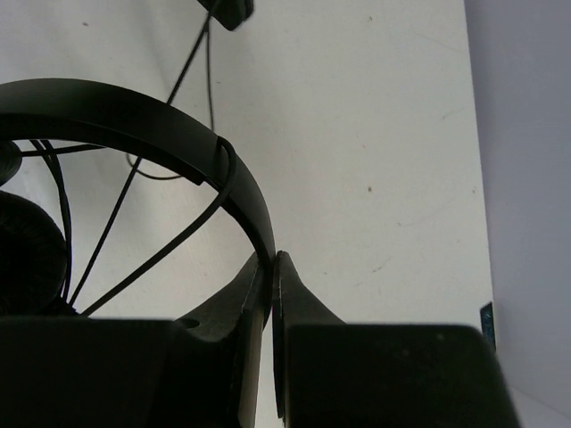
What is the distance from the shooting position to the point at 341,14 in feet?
1.31

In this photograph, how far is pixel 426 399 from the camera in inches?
1.16

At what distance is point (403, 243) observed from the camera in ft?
1.63

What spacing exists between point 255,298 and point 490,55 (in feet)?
1.80

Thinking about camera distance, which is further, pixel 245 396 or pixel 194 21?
pixel 194 21

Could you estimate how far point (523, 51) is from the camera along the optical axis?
44.4 centimetres

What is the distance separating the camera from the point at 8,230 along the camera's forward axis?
0.17 m

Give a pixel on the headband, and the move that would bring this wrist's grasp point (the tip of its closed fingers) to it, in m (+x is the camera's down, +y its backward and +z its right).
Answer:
(134, 111), offset (-0.046, 0.054, -0.035)

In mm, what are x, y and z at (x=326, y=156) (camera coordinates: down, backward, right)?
(-76, -420, 50)

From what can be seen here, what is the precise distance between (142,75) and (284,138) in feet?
0.51

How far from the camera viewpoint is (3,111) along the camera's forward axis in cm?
8.5

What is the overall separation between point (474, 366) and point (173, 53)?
1.200ft

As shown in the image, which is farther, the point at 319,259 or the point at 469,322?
the point at 469,322

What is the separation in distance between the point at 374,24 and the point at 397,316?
0.40 metres

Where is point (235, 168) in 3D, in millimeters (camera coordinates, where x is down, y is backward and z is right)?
(-16, -107, -15)

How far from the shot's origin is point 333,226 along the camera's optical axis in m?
0.44

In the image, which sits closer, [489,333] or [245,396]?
[245,396]

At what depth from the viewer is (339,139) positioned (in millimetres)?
425
